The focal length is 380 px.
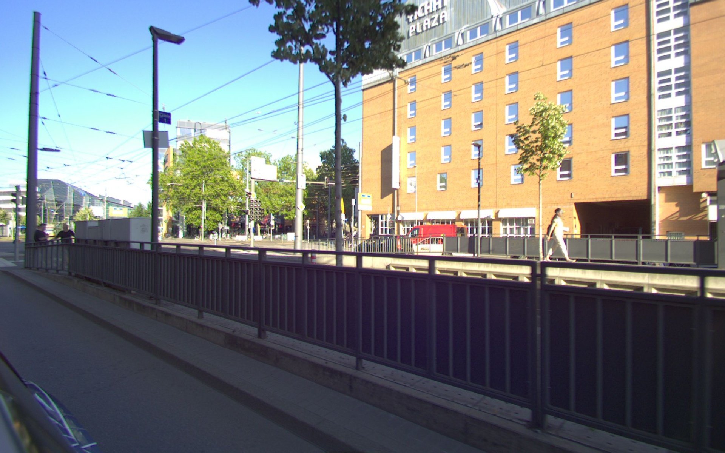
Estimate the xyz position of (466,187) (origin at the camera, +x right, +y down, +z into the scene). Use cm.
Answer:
(1084, -361, 3739)

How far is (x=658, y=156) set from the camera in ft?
89.5

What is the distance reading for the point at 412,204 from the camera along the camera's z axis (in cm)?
4175

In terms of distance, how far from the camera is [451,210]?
1514 inches

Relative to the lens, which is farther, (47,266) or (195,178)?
(195,178)

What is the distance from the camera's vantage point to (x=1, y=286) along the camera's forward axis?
10.4 m

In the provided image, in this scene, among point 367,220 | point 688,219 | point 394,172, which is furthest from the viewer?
point 367,220

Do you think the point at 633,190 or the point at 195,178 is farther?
the point at 195,178

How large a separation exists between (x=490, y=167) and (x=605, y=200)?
9.89 m

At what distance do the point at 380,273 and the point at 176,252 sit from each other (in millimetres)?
9978

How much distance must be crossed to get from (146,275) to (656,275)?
11.1m

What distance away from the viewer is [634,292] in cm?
914

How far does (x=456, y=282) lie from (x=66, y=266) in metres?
10.7

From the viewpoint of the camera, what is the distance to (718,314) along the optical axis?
21.7ft

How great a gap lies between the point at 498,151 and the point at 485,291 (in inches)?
1145

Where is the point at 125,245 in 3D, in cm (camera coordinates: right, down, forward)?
(-430, 36, 701)

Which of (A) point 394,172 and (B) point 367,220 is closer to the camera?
(A) point 394,172

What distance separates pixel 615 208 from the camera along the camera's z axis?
124ft

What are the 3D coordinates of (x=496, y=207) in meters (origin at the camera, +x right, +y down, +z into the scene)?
(13.05, -1.58, 35.26)

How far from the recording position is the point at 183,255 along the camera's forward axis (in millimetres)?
5293

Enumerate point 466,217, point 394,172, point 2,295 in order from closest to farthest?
point 2,295
point 466,217
point 394,172

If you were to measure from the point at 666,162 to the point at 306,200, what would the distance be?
56.7m

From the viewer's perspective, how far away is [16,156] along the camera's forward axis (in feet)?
72.6
